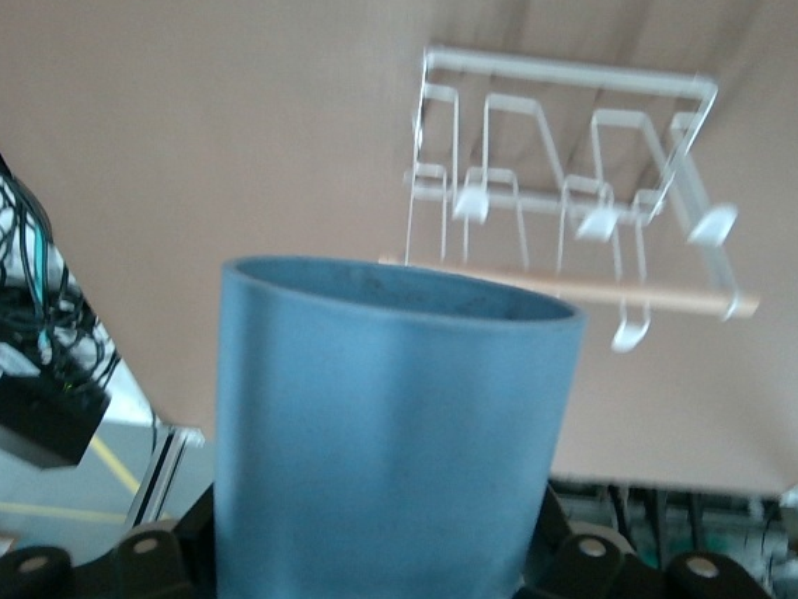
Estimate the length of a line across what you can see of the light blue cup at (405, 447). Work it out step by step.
Real span ≈ 7.0 cm
Endpoints: (217, 441), (552, 453)
Apparent span = sqrt((552 - 217)^2 + (453 - 441)^2) = 335 px
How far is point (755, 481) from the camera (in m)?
0.94
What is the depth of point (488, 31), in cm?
40.6
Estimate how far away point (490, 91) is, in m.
0.44
